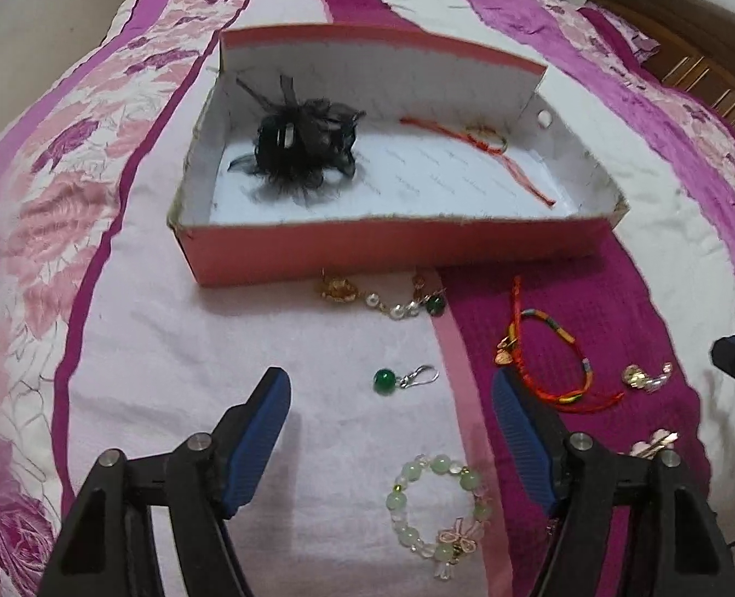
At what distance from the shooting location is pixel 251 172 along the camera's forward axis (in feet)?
0.673

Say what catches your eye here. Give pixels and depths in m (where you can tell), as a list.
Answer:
- gold-and-pearl earring [645,375]: 0.153 m
- pearl chain [398,312]
- green bead earring [393,378]: 0.144 m
- black hair clip [305,148]: 0.192 m
- green bead bracelet [440,504]
- red box [393,246]: 0.154 m

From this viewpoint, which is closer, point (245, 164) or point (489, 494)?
point (489, 494)

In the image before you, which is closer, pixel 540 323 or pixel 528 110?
pixel 540 323

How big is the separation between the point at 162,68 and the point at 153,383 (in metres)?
0.403

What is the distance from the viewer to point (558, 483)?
57mm

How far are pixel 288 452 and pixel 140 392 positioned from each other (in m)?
0.075

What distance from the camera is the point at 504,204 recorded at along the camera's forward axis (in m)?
0.219

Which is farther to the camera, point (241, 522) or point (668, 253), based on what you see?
point (668, 253)

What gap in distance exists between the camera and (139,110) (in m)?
0.235

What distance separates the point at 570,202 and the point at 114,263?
33.2 centimetres

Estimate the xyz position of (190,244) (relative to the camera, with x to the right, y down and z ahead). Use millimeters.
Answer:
(-77, -23, 131)

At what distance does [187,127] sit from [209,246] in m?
0.175

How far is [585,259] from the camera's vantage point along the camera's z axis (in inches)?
7.95

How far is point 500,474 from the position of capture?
0.413ft

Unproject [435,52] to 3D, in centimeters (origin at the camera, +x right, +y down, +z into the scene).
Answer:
(5.0, -19.0, 20.6)

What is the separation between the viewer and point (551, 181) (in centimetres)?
24.6

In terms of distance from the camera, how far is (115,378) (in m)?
0.126
